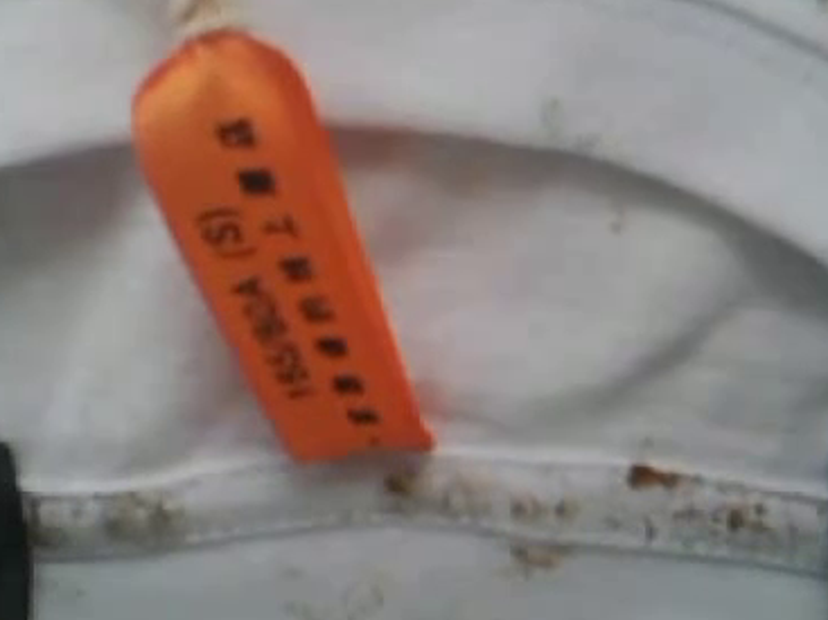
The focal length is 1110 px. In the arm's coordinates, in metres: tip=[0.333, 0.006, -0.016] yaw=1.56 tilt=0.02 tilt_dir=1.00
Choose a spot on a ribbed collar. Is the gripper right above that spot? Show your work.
Ribbed collar: at (443, 551)
Spot straight below the gripper: (429, 501)
Error right in the picture ≈ 0.002 m
Error up in the picture ≈ -0.007 m
Picture right, in the arm's axes = (cos(yaw), sin(yaw)) = (cos(1.56), sin(1.56)) = (0.011, 1.000)
Picture up, in the arm's axes = (-sin(yaw), cos(yaw)) = (-1.000, 0.011)
Move = error right × picture right + error up × picture up = 0.002 × (0.011, 1.000) + (-0.007) × (-1.000, 0.011) = (0.007, 0.002) m
New position = tip + move = (0.333, 0.006) + (0.007, 0.002) = (0.340, 0.008) m
Length of the move = √(0.007² + 0.002²) = 0.007 m
Lined up (within 0.02 m)? 0.007 < 0.02, so yes
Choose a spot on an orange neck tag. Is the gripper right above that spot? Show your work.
Orange neck tag: at (274, 253)
Spot straight below the gripper: (429, 501)
Error right in the picture ≈ -0.014 m
Error up in the picture ≈ 0.036 m
Picture right, in the arm's axes = (cos(yaw), sin(yaw)) = (cos(1.56), sin(1.56)) = (0.011, 1.000)
Picture up, in the arm's axes = (-sin(yaw), cos(yaw)) = (-1.000, 0.011)
Move = error right × picture right + error up × picture up = -0.014 × (0.011, 1.000) + 0.036 × (-1.000, 0.011) = (-0.036, -0.014) m
New position = tip + move = (0.333, 0.006) + (-0.036, -0.014) = (0.297, -0.008) m
Length of the move = √((-0.036)² + (-0.014)²) = 0.039 m
Lined up (within 0.02 m)? 0.039 ≥ 0.02, so no
